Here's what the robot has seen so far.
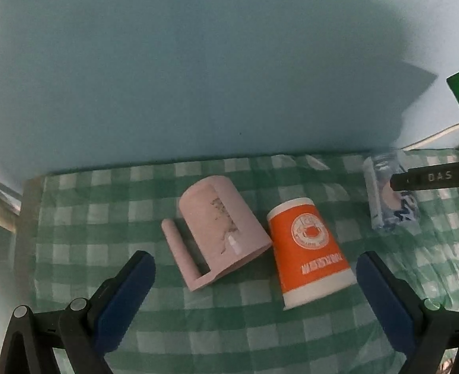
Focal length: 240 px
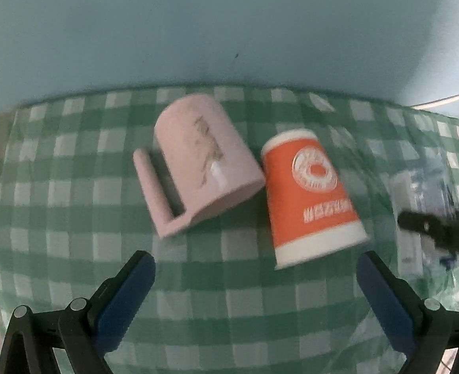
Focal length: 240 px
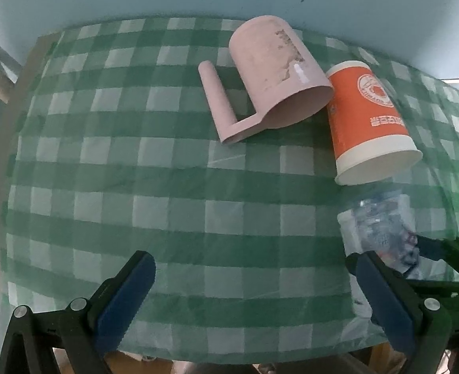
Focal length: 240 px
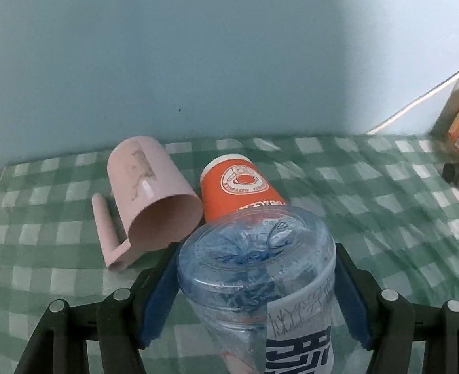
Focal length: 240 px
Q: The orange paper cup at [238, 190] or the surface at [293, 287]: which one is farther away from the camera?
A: The more distant is the orange paper cup at [238, 190].
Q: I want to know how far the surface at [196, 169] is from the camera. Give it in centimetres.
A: Roughly 29.2cm from the viewpoint.
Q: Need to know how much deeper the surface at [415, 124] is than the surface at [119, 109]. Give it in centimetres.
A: Estimated 6.7cm.
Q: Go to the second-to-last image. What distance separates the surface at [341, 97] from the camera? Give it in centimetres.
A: Looks like 19.0cm.
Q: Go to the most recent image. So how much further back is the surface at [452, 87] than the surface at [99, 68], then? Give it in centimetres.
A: The surface at [452, 87] is farther by 4.4cm.
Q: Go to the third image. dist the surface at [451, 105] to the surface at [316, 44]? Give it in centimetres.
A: Best guess: 26.4cm.
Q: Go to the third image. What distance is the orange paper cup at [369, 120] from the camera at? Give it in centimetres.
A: Roughly 16.7cm from the viewpoint.
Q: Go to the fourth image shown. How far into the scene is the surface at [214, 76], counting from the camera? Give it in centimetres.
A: The depth is 25.7cm.
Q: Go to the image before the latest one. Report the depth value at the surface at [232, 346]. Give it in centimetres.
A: 19.7cm from the camera.
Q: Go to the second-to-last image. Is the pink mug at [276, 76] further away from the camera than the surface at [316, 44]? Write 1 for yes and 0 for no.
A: 0
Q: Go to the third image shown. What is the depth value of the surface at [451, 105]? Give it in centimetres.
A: I'd estimate 25.9cm.
